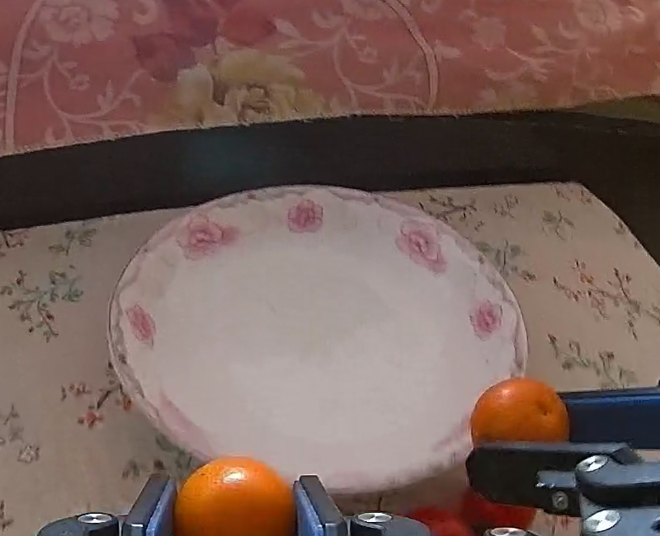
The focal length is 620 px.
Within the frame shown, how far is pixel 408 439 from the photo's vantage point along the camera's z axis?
244 millimetres

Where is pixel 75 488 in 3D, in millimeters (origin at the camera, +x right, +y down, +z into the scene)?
(-99, 86, 218)

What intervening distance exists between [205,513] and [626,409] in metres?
0.125

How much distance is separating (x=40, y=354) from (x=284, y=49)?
21.1cm

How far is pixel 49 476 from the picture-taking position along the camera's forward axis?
0.220 m

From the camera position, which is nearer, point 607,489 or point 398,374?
point 607,489

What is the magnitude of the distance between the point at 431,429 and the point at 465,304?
7.3 centimetres

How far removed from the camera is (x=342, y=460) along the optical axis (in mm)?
234

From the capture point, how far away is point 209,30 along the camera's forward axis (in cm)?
32.1

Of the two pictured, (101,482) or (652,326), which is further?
(652,326)

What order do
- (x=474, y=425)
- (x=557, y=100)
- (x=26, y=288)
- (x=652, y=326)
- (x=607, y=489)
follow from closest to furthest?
1. (x=607, y=489)
2. (x=474, y=425)
3. (x=26, y=288)
4. (x=652, y=326)
5. (x=557, y=100)

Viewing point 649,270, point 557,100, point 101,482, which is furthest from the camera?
point 557,100

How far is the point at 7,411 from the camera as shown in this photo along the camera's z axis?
0.241 m

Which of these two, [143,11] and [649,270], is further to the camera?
[649,270]

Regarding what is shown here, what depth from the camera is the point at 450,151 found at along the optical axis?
397mm

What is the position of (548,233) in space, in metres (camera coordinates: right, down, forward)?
(0.141, -0.025, 0.381)

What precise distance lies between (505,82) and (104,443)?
313 millimetres

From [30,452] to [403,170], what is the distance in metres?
0.278

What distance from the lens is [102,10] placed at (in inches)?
11.79

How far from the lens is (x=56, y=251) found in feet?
1.073

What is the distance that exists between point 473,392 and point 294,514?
0.140m

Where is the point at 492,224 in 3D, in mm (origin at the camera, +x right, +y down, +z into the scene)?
(103, -29, 383)

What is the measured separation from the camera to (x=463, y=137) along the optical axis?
39.2cm
